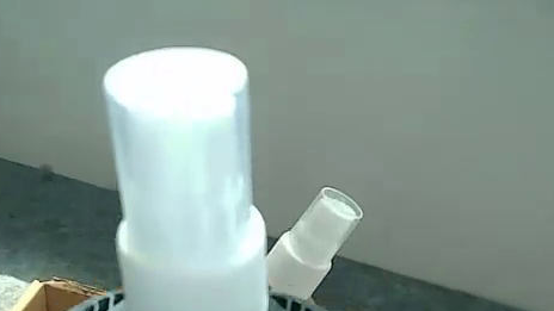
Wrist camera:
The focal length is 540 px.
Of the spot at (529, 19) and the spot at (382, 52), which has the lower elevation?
spot at (382, 52)
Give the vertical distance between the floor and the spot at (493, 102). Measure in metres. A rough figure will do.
0.14
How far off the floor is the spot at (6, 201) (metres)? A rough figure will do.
0.00
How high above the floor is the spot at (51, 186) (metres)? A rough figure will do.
0.00
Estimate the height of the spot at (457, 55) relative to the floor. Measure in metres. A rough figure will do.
0.16
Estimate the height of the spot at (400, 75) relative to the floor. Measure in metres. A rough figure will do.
0.14
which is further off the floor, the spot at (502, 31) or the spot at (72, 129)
spot at (502, 31)
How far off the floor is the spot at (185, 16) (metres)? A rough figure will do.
0.15
